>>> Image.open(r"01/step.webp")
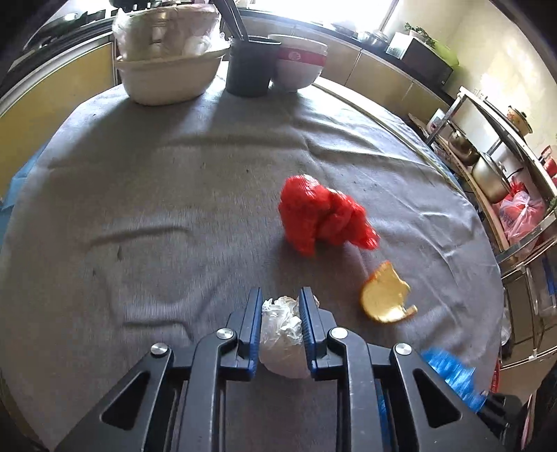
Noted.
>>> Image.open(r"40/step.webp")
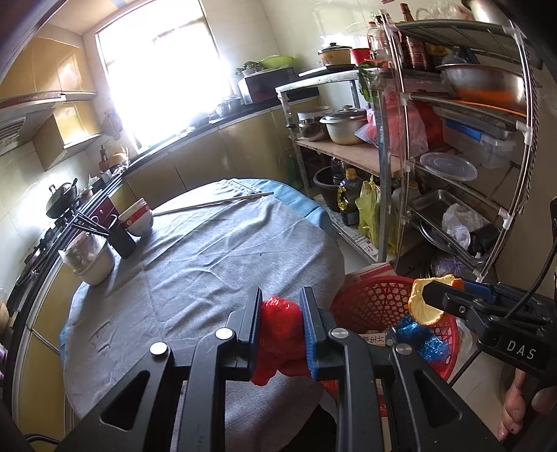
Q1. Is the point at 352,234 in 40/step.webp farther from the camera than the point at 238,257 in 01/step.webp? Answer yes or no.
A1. yes

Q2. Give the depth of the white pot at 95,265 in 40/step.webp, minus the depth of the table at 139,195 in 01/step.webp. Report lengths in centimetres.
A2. 31.7

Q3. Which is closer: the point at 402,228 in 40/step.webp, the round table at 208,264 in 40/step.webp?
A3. round table at 208,264 in 40/step.webp

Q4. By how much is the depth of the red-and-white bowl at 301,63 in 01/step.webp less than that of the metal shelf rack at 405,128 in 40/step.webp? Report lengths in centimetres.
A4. 14.4

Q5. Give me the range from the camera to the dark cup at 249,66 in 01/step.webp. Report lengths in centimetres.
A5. 24.9

